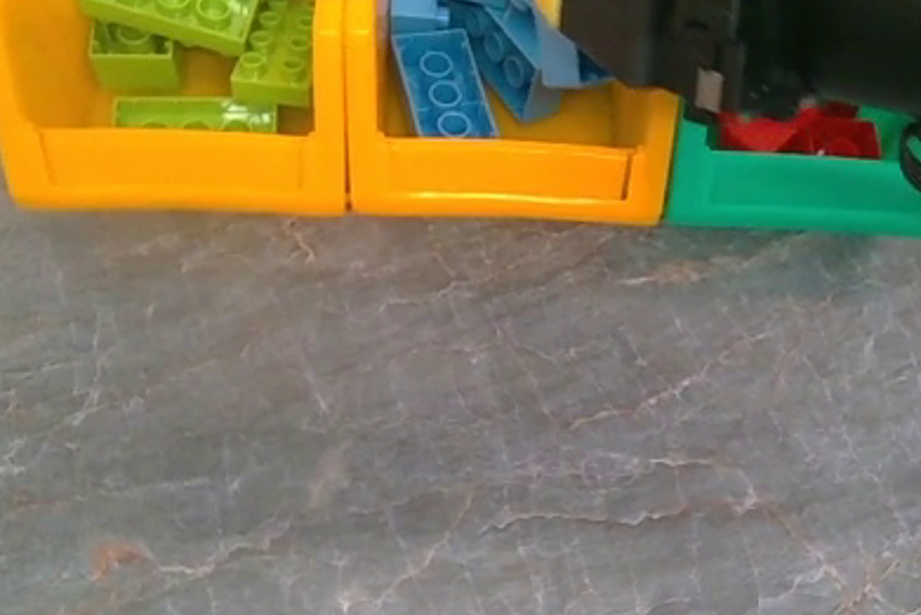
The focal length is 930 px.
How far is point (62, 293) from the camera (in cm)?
35.2
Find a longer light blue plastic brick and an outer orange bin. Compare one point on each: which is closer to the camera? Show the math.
Longer light blue plastic brick: pixel (436, 67), depth ≈ 38.5 cm
Outer orange bin: pixel (67, 156), depth ≈ 32.9 cm
Comparison: 32.9 < 38.5
Answer: outer orange bin
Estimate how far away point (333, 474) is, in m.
0.336
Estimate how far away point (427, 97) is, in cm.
37.9
